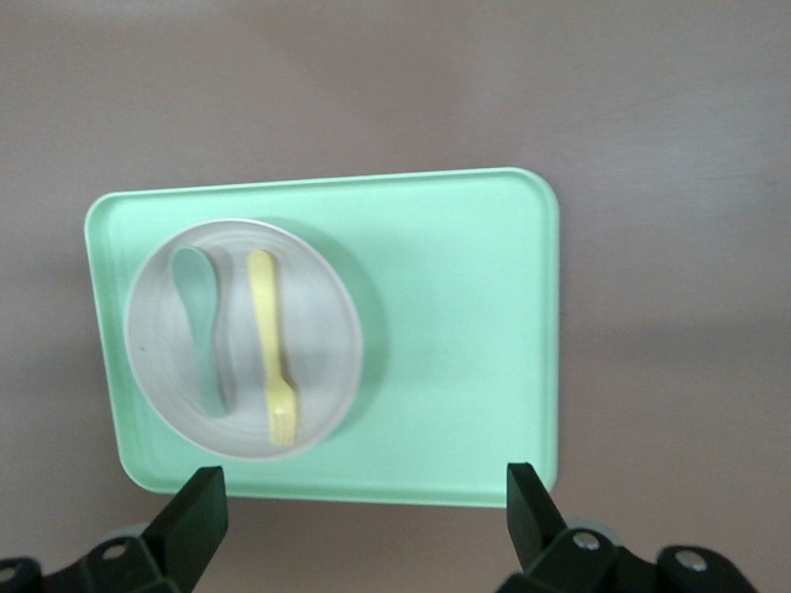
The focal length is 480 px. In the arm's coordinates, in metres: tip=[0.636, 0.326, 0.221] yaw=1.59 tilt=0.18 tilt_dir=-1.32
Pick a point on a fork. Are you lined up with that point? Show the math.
Fork: at (281, 395)
Where the gripper would land: (429, 331)
Gap right in the picture: about -0.121 m
Gap up in the picture: about -0.055 m
Picture right, in the arm's axes = (cos(yaw), sin(yaw)) = (cos(1.59), sin(1.59)) = (-0.019, 1.000)
Picture up, in the arm's axes = (-sin(yaw), cos(yaw)) = (-1.000, -0.019)
Move = gap right * picture right + gap up * picture up = -0.121 * (-0.019, 1.000) + (-0.055) * (-1.000, -0.019) = (0.057, -0.120) m
Goal = tip + move = (0.636, 0.326) + (0.057, -0.120) = (0.693, 0.206) m
Distance to move = sqrt(0.057^2 + (-0.120)^2) = 0.133 m
Lined up (within 0.02 m)? 0.133 >= 0.02, so no
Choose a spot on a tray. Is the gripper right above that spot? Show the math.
Tray: at (443, 256)
Where the gripper would land: (429, 331)
Gap right in the picture: about 0.011 m
Gap up in the picture: about 0.058 m
Picture right, in the arm's axes = (cos(yaw), sin(yaw)) = (cos(1.59), sin(1.59)) = (-0.019, 1.000)
Picture up, in the arm's axes = (-sin(yaw), cos(yaw)) = (-1.000, -0.019)
Move = gap right * picture right + gap up * picture up = 0.011 * (-0.019, 1.000) + 0.058 * (-1.000, -0.019) = (-0.058, 0.010) m
Goal = tip + move = (0.636, 0.326) + (-0.058, 0.010) = (0.578, 0.336) m
Distance to move = sqrt((-0.058)^2 + 0.010^2) = 0.059 m
Lined up (within 0.02 m)? 0.059 >= 0.02, so no
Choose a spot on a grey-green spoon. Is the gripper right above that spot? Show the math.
Grey-green spoon: at (193, 274)
Where the gripper would land: (429, 331)
Gap right in the picture: about -0.185 m
Gap up in the picture: about 0.047 m
Picture right, in the arm's axes = (cos(yaw), sin(yaw)) = (cos(1.59), sin(1.59)) = (-0.019, 1.000)
Picture up, in the arm's axes = (-sin(yaw), cos(yaw)) = (-1.000, -0.019)
Move = gap right * picture right + gap up * picture up = -0.185 * (-0.019, 1.000) + 0.047 * (-1.000, -0.019) = (-0.043, -0.186) m
Goal = tip + move = (0.636, 0.326) + (-0.043, -0.186) = (0.593, 0.140) m
Distance to move = sqrt((-0.043)^2 + (-0.186)^2) = 0.191 m
Lined up (within 0.02 m)? 0.191 >= 0.02, so no
